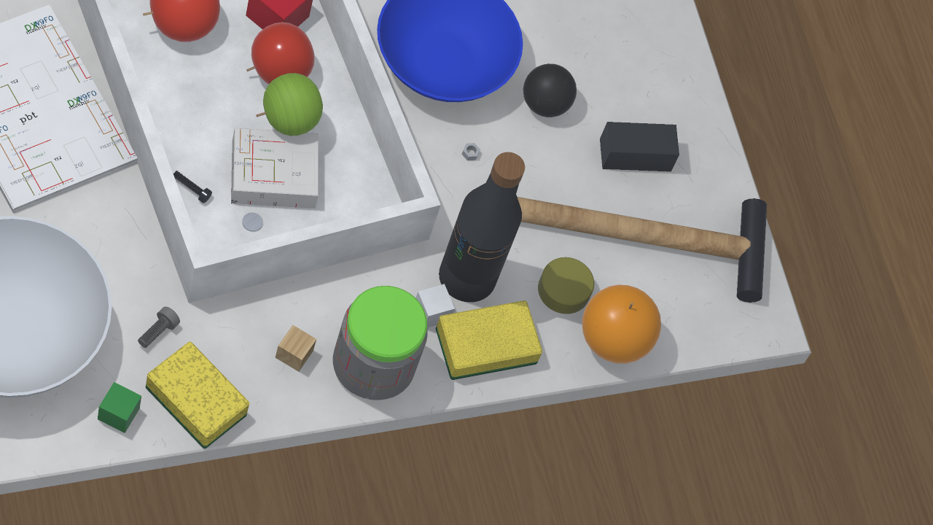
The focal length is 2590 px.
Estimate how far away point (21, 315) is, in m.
2.541
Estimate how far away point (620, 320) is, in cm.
257.6
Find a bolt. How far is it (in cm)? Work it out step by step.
Location: (159, 327)
Opposite edges: (141, 345), (174, 311)
Size in the image = sqrt((174 - 141)^2 + (345 - 311)^2) = 47 px
Actual size: about 4.7 cm
Depth = focal length * actual size / size in the image = 2590 * 4.7 / 47 = 259.0 cm
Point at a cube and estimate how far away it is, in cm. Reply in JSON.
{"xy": [435, 303], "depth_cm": 259.8}
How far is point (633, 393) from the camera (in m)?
3.654
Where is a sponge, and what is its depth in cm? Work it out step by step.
Location: (197, 394)
Opposite edges: (164, 360), (229, 429)
Size in the image = sqrt((229 - 164)^2 + (429 - 360)^2) = 95 px
Actual size: about 9.3 cm
Depth = focal length * actual size / size in the image = 2590 * 9.3 / 95 = 253.5 cm
